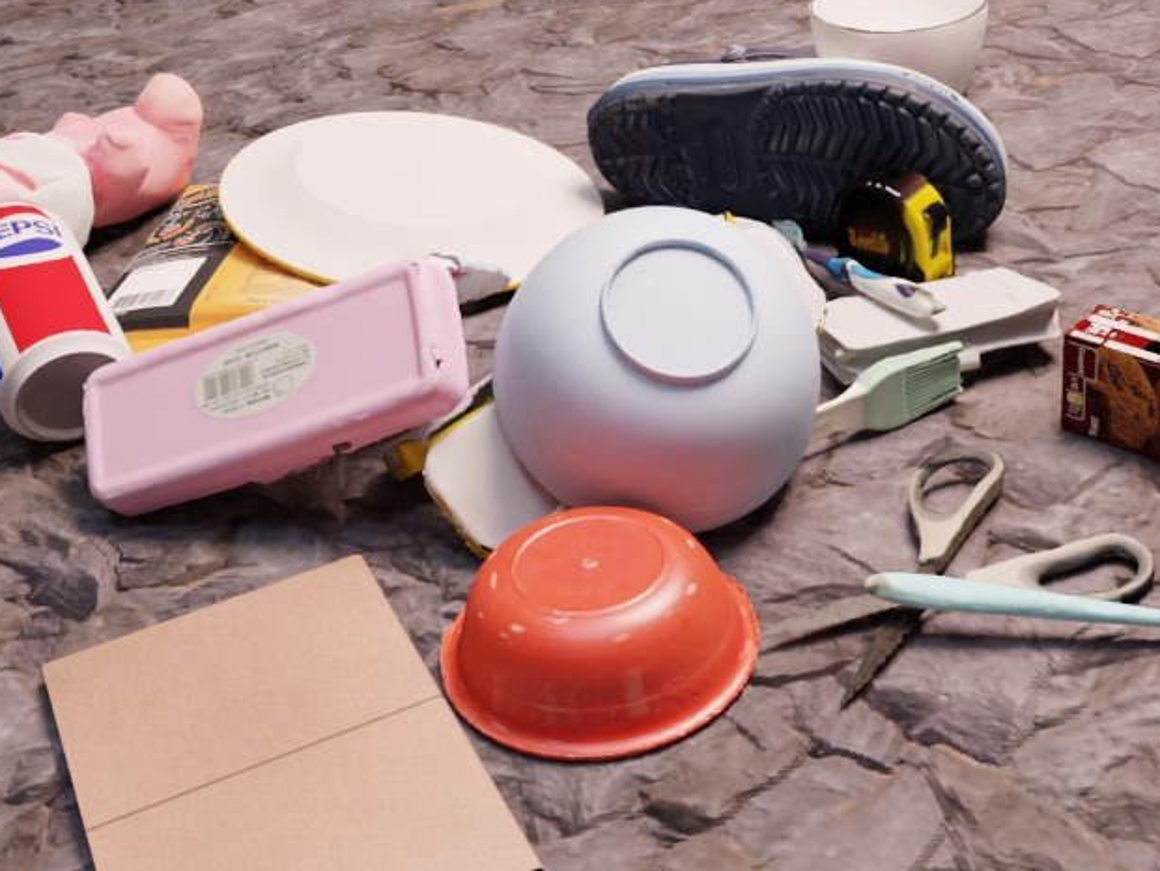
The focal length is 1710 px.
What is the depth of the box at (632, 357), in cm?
81.4
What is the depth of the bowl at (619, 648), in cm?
68.6
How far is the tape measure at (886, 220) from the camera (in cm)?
91.9
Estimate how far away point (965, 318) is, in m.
0.84
